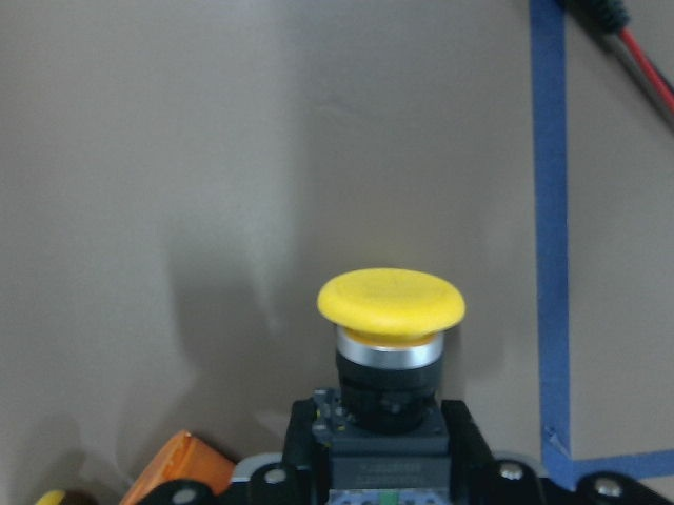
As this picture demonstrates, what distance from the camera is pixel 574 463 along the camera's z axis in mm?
166

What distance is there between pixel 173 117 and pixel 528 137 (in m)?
0.105

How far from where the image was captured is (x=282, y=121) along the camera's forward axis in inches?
5.67

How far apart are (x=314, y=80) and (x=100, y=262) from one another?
0.281ft

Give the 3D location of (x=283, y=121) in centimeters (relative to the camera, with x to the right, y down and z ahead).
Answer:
(-1.7, -3.9, 14.4)

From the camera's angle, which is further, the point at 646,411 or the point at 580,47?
the point at 646,411

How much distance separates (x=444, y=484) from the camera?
0.417 ft

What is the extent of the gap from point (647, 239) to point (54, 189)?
18.2 cm

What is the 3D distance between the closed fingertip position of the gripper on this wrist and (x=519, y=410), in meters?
0.048

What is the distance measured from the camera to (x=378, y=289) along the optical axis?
137 mm

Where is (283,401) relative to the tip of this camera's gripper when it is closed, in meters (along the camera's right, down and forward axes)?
(-0.031, -0.009, 0.000)

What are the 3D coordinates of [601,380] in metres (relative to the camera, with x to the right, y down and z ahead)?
(0.086, 0.041, 0.160)

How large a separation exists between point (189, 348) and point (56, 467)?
0.208 ft

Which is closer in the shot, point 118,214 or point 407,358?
point 407,358

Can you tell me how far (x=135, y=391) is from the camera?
0.159 m

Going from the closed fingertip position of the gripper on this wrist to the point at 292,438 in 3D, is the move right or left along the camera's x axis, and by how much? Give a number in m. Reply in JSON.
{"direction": "left", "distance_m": 0.025}

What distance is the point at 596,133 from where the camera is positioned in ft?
0.477

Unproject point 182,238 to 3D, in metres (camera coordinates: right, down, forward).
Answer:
(-0.048, -0.005, 0.150)

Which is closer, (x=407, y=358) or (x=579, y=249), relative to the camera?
(x=407, y=358)

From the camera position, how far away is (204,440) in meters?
0.163

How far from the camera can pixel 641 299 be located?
155 millimetres

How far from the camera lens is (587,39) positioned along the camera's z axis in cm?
14.0

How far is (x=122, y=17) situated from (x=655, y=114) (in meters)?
0.157

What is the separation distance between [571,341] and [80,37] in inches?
6.89
